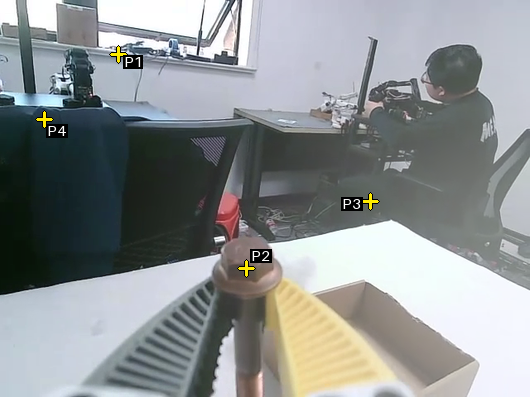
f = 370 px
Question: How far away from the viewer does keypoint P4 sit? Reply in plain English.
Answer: The camera's distance to keypoint P4 comes out to 0.45 m.

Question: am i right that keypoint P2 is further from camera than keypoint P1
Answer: No.

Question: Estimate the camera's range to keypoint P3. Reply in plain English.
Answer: Keypoint P3 sits 1.68 m from the camera.

